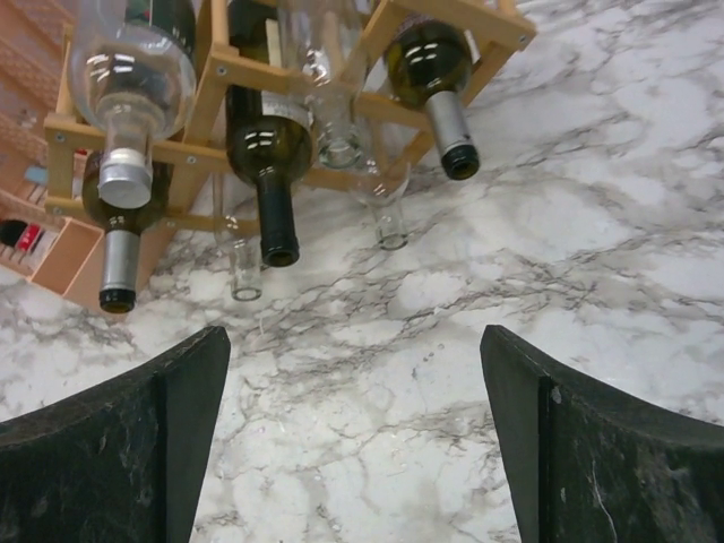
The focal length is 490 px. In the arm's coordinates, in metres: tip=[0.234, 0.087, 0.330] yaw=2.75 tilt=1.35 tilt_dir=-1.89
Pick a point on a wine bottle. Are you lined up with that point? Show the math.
Wine bottle: pixel (269, 136)
Spot straight below the gripper: (476, 455)
Gap right in the image ≈ -0.125 m
Gap up in the image ≈ 0.233 m
Image right, in the arm's axes = (cos(yaw), sin(yaw)) = (cos(2.75), sin(2.75)) = (-0.924, 0.382)
Image up, in the arm's axes = (-sin(yaw), cos(yaw)) = (-0.382, -0.924)
Move = gap right × image right + gap up × image up = -0.125 × (-0.924, 0.382) + 0.233 × (-0.382, -0.924) = (0.026, -0.263) m
Goal = tip + move = (0.234, 0.087) + (0.026, -0.263) = (0.260, -0.176) m
Distance to move = √(0.026² + (-0.263)²) = 0.264 m
Lined up (within 0.02 m)? 0.264 ≥ 0.02, so no
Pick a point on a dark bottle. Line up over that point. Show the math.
Dark bottle: pixel (429, 51)
Spot straight below the gripper: (476, 455)
Gap right in the image ≈ 0.010 m (as if seen from straight overhead; perspective puts the point's pixel left of the landing spot)
Gap up in the image ≈ 0.287 m
Image right, in the arm's axes = (cos(yaw), sin(yaw)) = (cos(2.75), sin(2.75)) = (-0.924, 0.382)
Image up, in the arm's axes = (-sin(yaw), cos(yaw)) = (-0.382, -0.924)
Move = gap right × image right + gap up × image up = 0.010 × (-0.924, 0.382) + 0.287 × (-0.382, -0.924) = (-0.119, -0.261) m
Goal = tip + move = (0.234, 0.087) + (-0.119, -0.261) = (0.115, -0.174) m
Distance to move = √((-0.119)² + (-0.261)²) = 0.287 m
Lined up before the move (within 0.02 m)? 0.287 ≥ 0.02, so no
